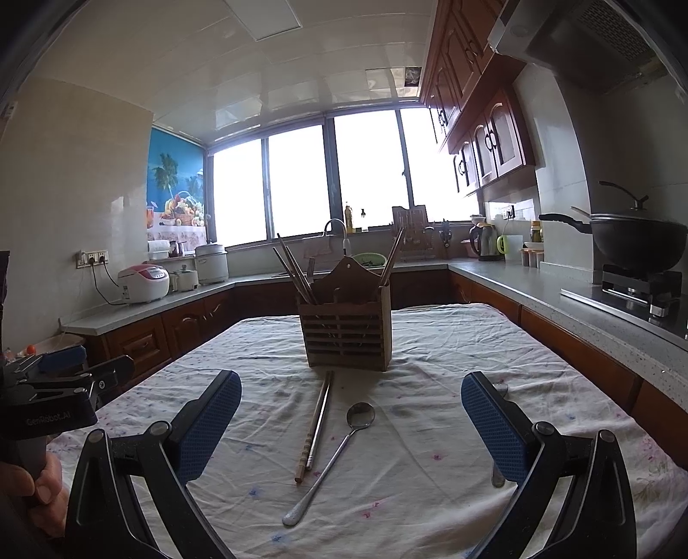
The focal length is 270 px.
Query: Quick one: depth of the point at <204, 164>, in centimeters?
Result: I'd say 228.5 cm.
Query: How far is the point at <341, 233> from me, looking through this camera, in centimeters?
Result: 214.6 cm from the camera.
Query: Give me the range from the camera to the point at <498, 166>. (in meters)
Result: I'd estimate 1.093 m.
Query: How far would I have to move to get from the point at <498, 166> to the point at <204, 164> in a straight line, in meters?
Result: I'd say 2.717 m.
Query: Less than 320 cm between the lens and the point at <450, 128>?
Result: yes
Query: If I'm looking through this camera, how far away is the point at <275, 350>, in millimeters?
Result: 549 mm or so.
